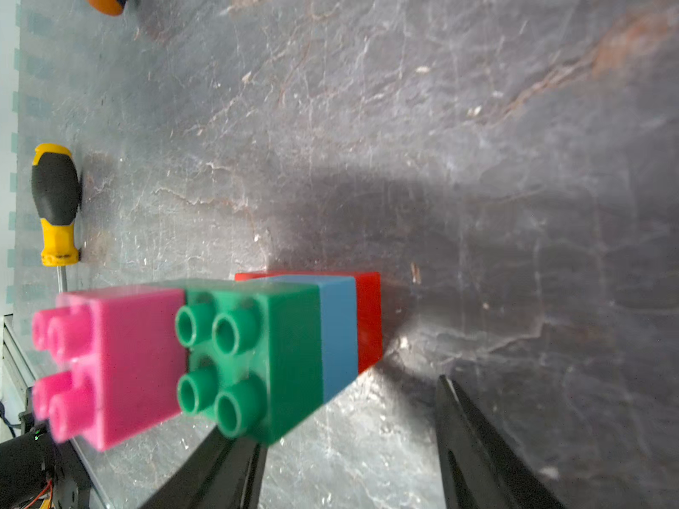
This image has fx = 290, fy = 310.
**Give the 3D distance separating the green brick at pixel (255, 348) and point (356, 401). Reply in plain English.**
Straight-line distance, the green brick at pixel (255, 348) to point (356, 401): 2.7 inches.

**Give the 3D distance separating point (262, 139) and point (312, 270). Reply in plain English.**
Straight-line distance, point (262, 139) to point (312, 270): 2.7 inches.

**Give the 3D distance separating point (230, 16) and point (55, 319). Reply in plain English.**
Straight-line distance, point (230, 16) to point (55, 319): 6.4 inches.

